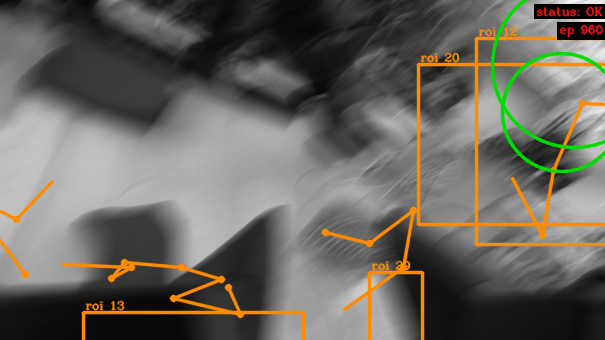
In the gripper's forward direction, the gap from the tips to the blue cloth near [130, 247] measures 11 centimeters.
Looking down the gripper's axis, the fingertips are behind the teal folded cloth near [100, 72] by 27 centimeters.
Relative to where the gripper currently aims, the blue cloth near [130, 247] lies 15 centimeters to the left and 9 centimeters down.
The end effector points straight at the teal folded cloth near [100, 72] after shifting 25 centimeters to the left and 4 centimeters up.
